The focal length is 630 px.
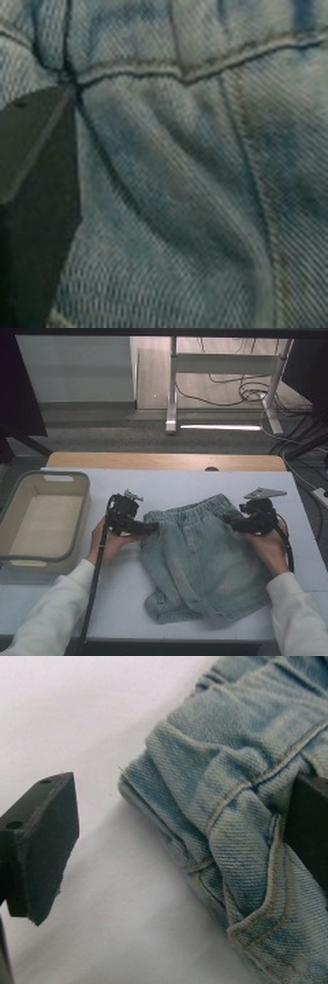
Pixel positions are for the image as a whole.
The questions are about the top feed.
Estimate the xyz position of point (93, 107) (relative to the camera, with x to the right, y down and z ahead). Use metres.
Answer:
(-0.016, -0.013, 0.142)

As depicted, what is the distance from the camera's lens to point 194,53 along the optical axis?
147 millimetres

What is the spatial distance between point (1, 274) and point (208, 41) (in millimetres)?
89

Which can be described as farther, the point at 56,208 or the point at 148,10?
the point at 148,10

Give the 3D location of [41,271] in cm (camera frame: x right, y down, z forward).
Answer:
(-1.5, 1.3, 8.2)

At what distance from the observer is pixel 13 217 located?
0.07m

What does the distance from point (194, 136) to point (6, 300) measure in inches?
2.55

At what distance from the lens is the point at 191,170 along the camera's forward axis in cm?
12.6

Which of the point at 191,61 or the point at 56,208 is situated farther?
the point at 191,61

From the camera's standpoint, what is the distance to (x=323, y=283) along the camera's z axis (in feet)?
0.36

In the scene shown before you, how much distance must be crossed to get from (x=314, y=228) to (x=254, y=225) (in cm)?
1.1

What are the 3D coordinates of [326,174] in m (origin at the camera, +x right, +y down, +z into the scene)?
(0.031, 0.002, 0.118)

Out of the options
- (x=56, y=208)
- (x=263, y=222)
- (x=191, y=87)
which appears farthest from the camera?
(x=191, y=87)

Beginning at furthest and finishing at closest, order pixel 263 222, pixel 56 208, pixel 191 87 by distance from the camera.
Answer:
pixel 191 87, pixel 263 222, pixel 56 208

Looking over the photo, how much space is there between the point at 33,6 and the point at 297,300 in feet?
0.33

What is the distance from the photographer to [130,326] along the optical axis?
105 millimetres

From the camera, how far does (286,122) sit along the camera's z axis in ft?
0.41

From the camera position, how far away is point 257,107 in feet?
0.42

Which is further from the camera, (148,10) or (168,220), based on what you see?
(148,10)

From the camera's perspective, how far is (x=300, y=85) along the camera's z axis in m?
0.13

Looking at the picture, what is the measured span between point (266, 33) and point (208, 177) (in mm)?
37

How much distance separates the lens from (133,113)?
13.6 centimetres
